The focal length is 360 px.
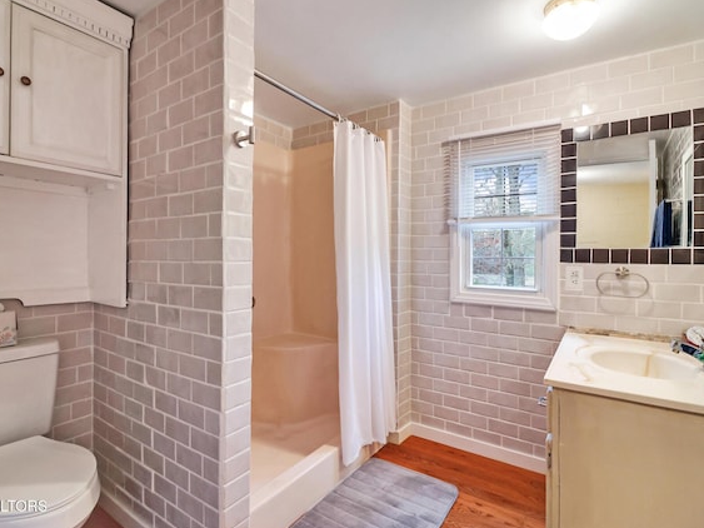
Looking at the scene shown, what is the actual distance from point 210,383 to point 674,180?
2.39 metres

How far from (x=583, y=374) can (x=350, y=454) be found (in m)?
1.27

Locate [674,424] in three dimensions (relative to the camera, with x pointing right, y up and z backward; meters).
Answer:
(1.01, -0.51, -1.18)

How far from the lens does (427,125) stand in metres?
2.58

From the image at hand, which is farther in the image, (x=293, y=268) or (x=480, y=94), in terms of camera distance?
(x=293, y=268)

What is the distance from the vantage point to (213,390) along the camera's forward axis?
50.4 inches

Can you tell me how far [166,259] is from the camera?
1458mm

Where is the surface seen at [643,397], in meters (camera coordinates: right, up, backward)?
(0.93, -0.43, -1.20)

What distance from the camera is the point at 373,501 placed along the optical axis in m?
1.89

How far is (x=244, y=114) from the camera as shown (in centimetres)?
133

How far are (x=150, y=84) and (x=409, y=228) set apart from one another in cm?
179

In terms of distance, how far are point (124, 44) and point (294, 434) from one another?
7.81 ft

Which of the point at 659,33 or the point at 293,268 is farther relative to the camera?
the point at 293,268

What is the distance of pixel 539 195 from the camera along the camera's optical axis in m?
2.25

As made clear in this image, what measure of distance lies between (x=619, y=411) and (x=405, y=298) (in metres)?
1.47

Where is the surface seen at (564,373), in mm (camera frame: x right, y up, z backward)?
(797, -412, -1389)

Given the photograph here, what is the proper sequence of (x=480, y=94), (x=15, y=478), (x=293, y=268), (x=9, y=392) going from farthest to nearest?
(x=293, y=268)
(x=480, y=94)
(x=9, y=392)
(x=15, y=478)

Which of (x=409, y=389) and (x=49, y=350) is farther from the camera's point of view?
(x=409, y=389)

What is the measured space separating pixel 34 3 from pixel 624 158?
2.82 metres

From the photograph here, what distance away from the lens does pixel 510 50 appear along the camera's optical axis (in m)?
1.92

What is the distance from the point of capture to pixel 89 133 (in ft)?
4.93

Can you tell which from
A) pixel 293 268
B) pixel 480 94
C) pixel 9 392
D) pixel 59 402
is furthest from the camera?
pixel 293 268

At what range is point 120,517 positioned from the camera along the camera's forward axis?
5.40 ft
